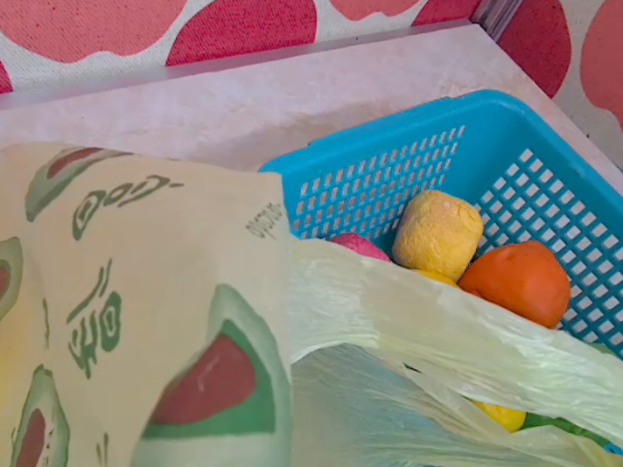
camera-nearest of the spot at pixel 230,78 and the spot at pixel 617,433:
the spot at pixel 617,433
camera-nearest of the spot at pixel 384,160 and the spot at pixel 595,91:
the spot at pixel 384,160
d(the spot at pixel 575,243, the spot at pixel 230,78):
32 cm
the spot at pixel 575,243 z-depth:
48 cm
